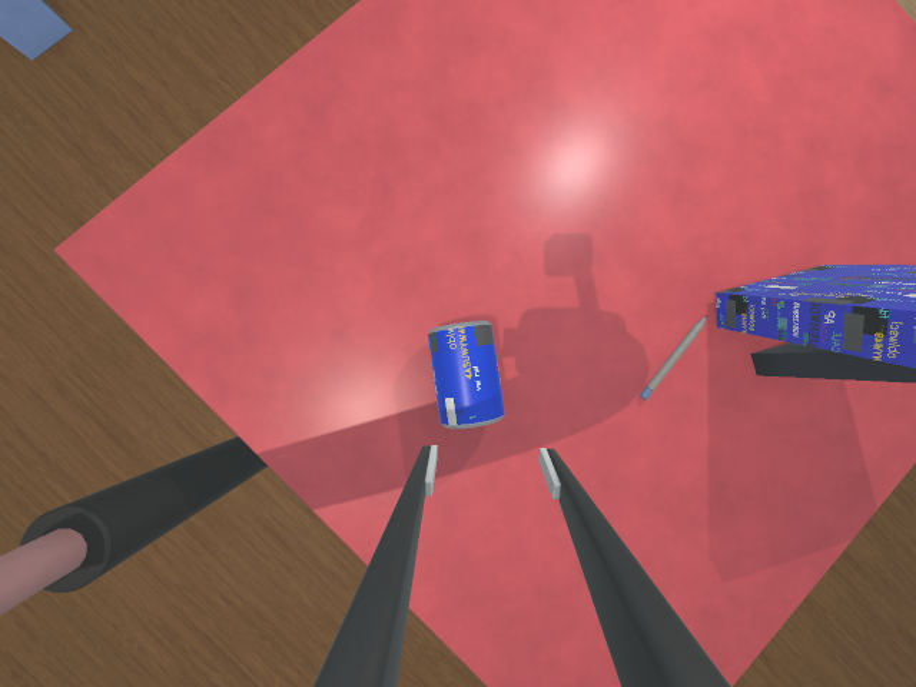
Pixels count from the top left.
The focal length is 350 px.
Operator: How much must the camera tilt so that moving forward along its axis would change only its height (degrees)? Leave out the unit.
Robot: 5
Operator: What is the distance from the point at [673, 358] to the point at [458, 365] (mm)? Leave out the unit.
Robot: 290
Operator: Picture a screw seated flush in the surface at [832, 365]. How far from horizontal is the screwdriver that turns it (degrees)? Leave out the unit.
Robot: 0
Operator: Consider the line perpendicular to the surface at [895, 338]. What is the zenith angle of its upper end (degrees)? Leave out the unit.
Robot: 90
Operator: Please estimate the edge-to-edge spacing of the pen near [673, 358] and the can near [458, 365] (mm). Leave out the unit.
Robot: 187
